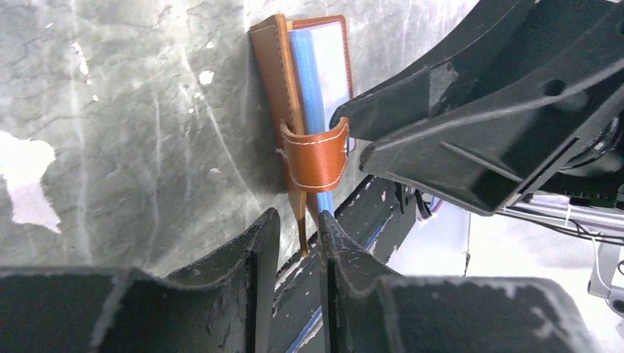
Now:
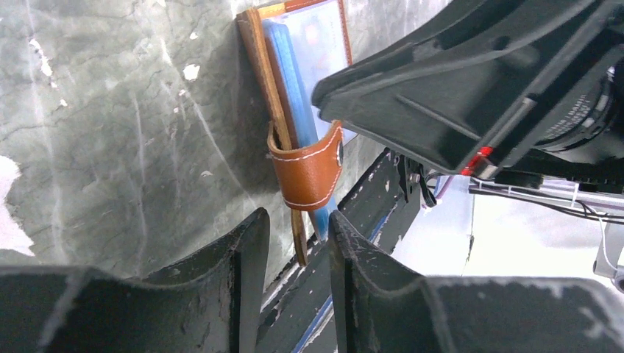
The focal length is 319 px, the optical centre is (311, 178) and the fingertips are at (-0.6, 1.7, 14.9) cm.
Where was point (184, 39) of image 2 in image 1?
[201, 48]
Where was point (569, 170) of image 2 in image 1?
[563, 185]
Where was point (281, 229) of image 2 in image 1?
[282, 230]
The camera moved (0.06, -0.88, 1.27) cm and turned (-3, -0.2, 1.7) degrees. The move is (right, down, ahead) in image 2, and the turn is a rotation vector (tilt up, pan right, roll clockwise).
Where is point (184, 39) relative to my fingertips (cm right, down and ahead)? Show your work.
Same point in image 1: (201, 48)
Lens distortion: small
Without the rotation = (201, 48) rotated by (3, 0.2, -1.7) degrees = (196, 32)
Shift in x = 196 - 184 = 12 px
Pixels from centre = 196 - 311 = -115 px
Depth = (focal length · move right - pixels from centre · move ahead) / shift = (319 · 0.06 - (-115) · 1.27) / 12 = (19.14 - (-146.05)) / 12 = 165.19 / 12 = 13.8 cm
Right of the camera = (x - centre x) · depth / focal length = (184 - 311) · 13.8 / 319 = -5.5 cm
Down from the camera = (y - centre y) · depth / focal length = (39 - 178) · 13.8 / 319 = -6.0 cm
From the fingertips = (right, down, depth) - fingertips = (-5.5, -6.0, 13.8) - (-0.6, 1.7, 14.9) = (-4.9, -7.7, -1.1) cm
Is that point where the fingertips would close? no
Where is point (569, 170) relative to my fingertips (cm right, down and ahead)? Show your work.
Same point in image 1: (563, 185)
Lens distortion: small
Without the rotation = (563, 185) rotated by (3, 0.2, -1.7) degrees = (565, 161)
Shift in y = 161 - 170 = -9 px, too small to triangulate
Depth ≈ 24.0 cm
Right of the camera ≈ 19.8 cm
Down from the camera ≈ -0.6 cm
From the fingertips = (right, down, depth) - fingertips = (19.8, -0.6, 24.0) - (-0.6, 1.7, 14.9) = (20.4, -2.3, 9.1) cm
Is that point where the fingertips would close? no
